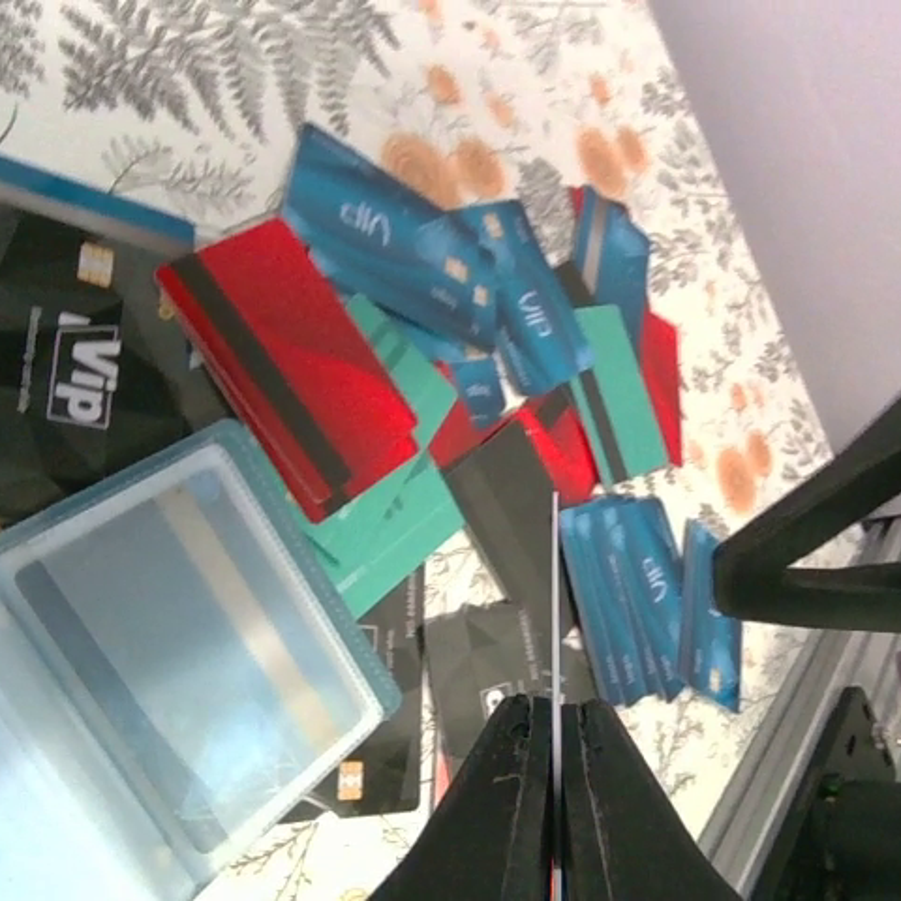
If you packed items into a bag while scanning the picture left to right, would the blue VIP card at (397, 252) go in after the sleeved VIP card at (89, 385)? yes
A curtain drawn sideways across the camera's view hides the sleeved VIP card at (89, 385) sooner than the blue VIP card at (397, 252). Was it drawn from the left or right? left
